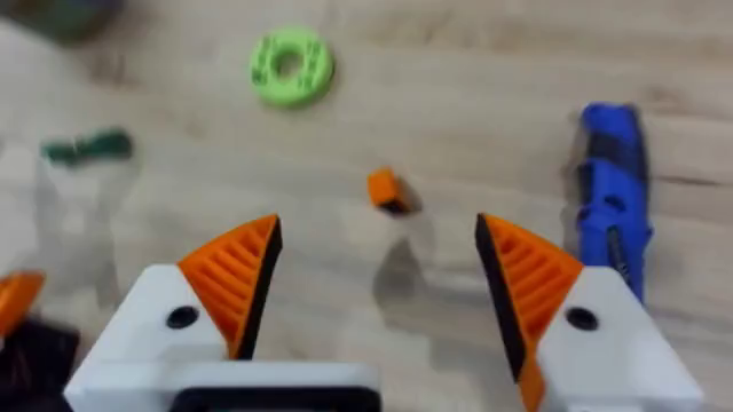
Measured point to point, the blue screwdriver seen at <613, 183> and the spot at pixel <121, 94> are 21 inches apart.
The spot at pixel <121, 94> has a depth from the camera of 20 inches.
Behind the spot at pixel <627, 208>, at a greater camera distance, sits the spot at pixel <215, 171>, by 5 inches.
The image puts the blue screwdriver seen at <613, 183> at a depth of 13 inches.
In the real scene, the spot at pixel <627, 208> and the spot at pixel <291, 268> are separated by 12 inches, point to point.
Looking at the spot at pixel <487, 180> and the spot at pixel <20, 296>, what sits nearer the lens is the spot at pixel <20, 296>.
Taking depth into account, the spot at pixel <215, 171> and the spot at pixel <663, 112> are 17 inches apart.
